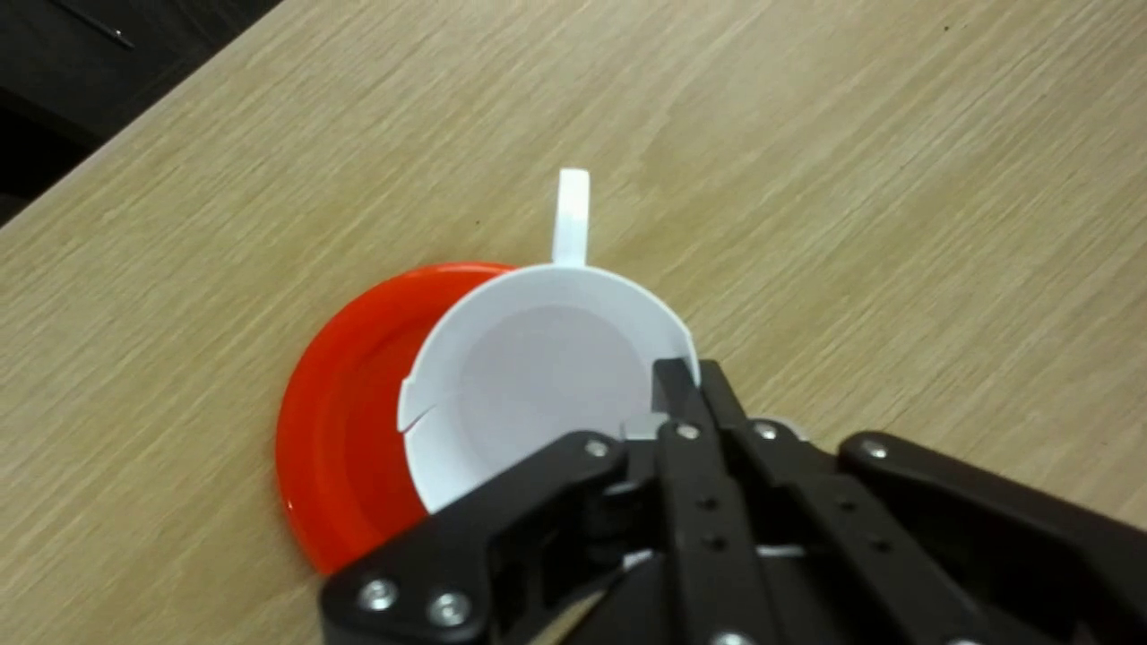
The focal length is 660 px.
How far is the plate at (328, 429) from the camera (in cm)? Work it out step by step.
Actual span ~ 11.6 cm
Edges: (313, 566), (423, 266)
Apparent span = sqrt((423 - 313)**2 + (566 - 266)**2) = 320 px
Distance from the camera = focal length * actual span / apparent span = 660 * 11.6 / 320 = 23.9 cm
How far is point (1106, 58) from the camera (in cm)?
29.4
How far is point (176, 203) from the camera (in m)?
0.234
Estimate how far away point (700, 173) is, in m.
0.264
